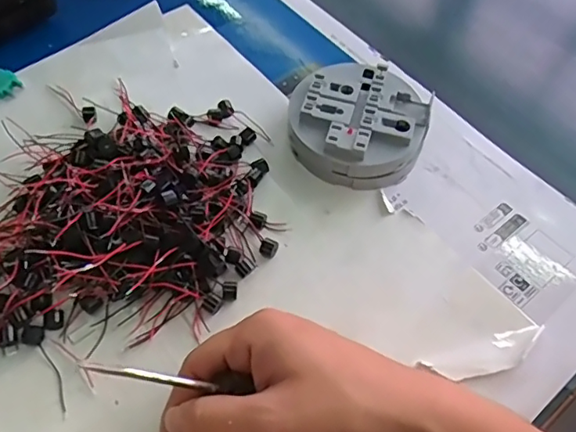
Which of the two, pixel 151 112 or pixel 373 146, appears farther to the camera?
pixel 151 112

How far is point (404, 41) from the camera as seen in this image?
60.66 inches

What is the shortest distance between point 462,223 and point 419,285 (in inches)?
2.51

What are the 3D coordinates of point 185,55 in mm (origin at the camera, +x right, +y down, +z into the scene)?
(-89, -140, 474)

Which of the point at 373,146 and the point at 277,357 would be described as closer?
the point at 277,357

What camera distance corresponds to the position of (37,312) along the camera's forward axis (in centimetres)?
33.4

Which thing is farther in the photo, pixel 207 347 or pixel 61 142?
pixel 61 142

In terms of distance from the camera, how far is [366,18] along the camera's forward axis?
5.460 feet

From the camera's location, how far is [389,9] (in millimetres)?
1538

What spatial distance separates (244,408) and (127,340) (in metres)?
0.117

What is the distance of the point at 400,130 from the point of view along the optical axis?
0.398m

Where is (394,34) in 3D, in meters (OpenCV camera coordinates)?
(0.303, -0.517, 1.553)

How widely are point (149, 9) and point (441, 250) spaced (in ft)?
1.070

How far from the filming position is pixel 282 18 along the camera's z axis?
53.4 cm

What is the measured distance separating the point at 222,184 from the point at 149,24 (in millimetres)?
190

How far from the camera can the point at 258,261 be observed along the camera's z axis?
0.373 m

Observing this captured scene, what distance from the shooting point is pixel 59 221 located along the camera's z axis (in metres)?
0.346

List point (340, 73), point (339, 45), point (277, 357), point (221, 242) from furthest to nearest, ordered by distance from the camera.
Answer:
point (339, 45)
point (340, 73)
point (221, 242)
point (277, 357)

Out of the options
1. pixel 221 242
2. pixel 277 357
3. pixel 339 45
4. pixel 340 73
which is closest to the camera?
pixel 277 357

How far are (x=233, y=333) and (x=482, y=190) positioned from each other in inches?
9.47

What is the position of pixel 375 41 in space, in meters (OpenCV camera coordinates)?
(0.260, -0.520, 1.623)

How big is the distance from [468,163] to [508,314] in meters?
0.129

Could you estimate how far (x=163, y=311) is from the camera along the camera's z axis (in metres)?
0.347
